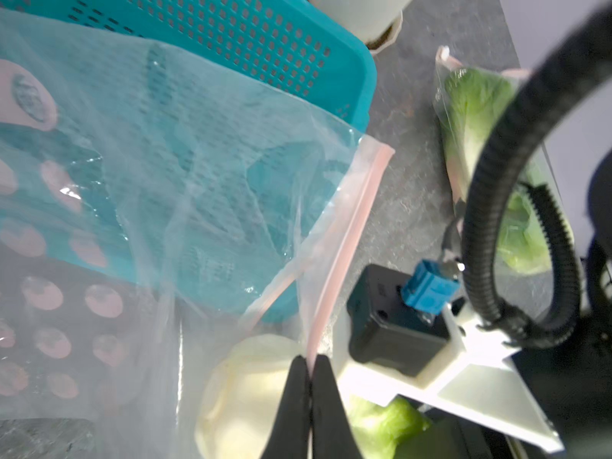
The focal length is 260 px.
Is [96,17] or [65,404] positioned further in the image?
[96,17]

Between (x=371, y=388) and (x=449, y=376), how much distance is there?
0.102ft

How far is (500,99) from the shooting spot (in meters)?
0.356

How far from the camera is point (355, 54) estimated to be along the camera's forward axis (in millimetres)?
258

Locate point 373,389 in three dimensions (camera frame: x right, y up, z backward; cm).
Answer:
(2.9, -6.4, -11.1)

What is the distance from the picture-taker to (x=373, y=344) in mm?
98

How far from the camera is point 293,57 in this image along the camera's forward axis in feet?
0.911

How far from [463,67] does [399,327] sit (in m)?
0.413

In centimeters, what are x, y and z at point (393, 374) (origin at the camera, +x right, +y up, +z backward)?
(3.6, -5.5, -10.6)

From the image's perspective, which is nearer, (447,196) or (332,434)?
(332,434)

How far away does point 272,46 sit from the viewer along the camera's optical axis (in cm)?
27.6

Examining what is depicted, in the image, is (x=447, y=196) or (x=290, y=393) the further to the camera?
(x=447, y=196)

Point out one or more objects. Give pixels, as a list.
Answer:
- pink zip strip [354,238]

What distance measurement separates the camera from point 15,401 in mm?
229

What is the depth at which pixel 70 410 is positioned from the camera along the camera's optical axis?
0.242 meters

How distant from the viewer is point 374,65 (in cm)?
26.1

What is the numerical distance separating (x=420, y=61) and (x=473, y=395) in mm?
463
